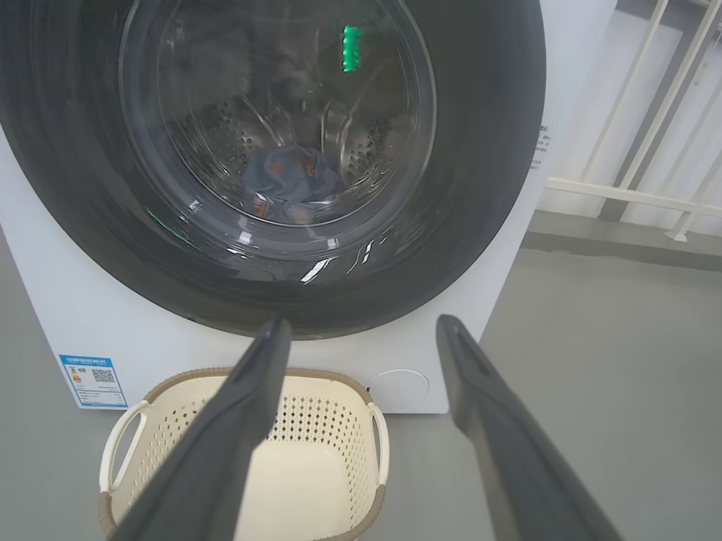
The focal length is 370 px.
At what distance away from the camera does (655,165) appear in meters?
1.202

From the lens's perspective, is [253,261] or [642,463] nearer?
[253,261]

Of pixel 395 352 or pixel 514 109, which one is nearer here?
pixel 514 109

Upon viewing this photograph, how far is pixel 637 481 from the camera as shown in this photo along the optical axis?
22.19 inches

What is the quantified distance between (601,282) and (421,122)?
3.385 feet

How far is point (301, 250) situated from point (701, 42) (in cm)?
133.5

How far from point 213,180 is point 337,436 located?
396mm

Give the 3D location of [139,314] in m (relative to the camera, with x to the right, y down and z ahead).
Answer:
(-0.271, 0.054, 0.459)

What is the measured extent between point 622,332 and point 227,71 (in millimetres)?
1016

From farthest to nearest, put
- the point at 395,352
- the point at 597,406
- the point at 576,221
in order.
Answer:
the point at 576,221 > the point at 597,406 > the point at 395,352

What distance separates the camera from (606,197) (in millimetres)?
1332

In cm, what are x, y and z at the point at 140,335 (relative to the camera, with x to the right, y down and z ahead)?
(-28.1, 8.3, 47.7)

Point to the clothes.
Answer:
(287, 184)

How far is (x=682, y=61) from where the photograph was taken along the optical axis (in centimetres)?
100.7

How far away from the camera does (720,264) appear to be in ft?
4.022

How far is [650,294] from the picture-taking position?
42.35 inches

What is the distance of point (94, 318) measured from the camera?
0.456 m

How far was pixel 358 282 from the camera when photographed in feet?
1.377
